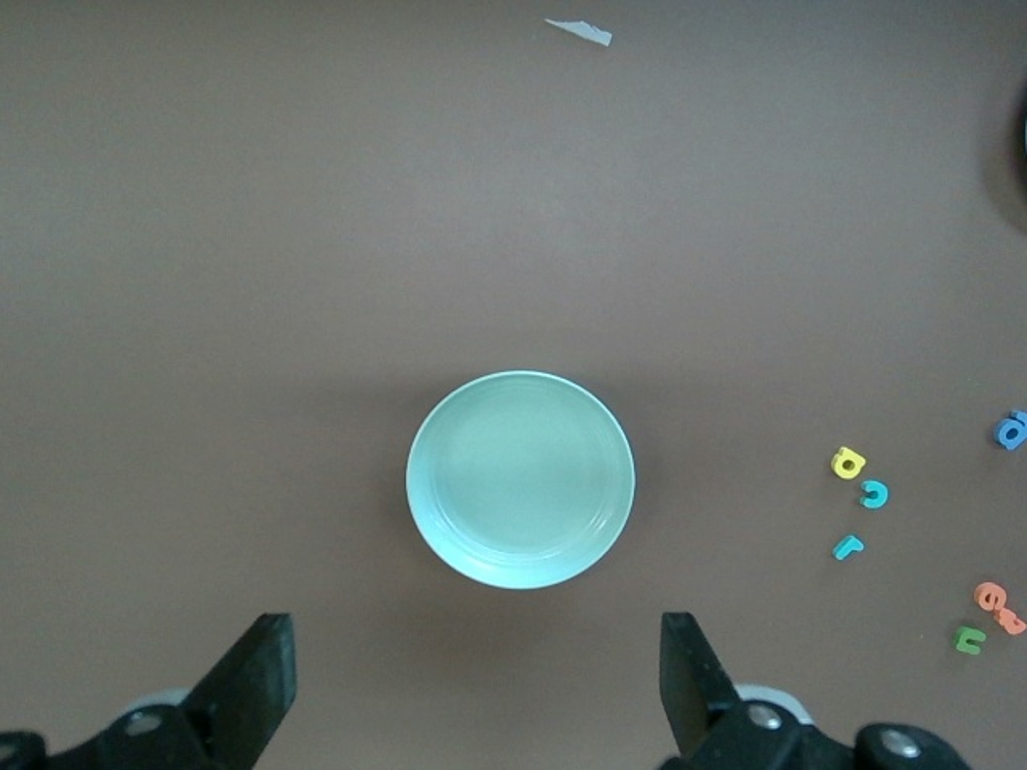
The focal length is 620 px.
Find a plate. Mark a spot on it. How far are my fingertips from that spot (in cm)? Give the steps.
Where the fingertips would meet: at (479, 627), depth ≈ 16.4 cm
Plate: at (519, 466), depth ≈ 55.8 cm
Forward = object depth - fingertip depth = 55.8 - 16.4 = 39.4 cm
Right of the fingertips ≈ 1.1 cm
Down from the fingertips ≈ 0.4 cm
Total distance = sqrt(forward^2 + right^2 + down^2) = sqrt(39.4^2 + 1.1^2 + 0.4^2) = 39.4 cm
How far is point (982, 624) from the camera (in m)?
0.590
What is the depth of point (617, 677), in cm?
60.0
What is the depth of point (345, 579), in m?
0.581
